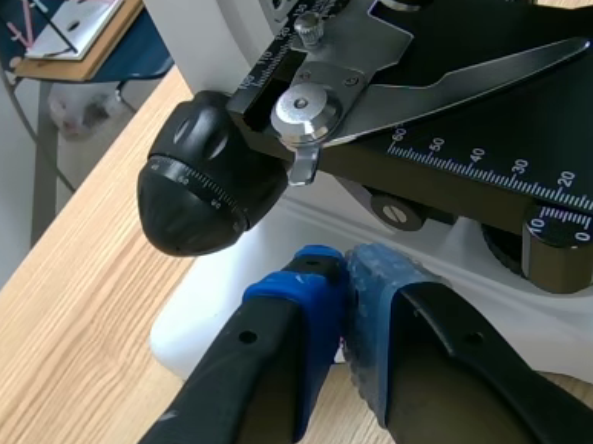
Question: Which would the camera see as farther away: the surface at 207,383 or the surface at 356,155?
Answer: the surface at 356,155

Question: Which would the camera see as farther away: the surface at 526,144 or the surface at 481,360?
Answer: the surface at 526,144

Question: Which would the camera see as farther away: the surface at 138,196 or the surface at 333,409?
Answer: the surface at 333,409

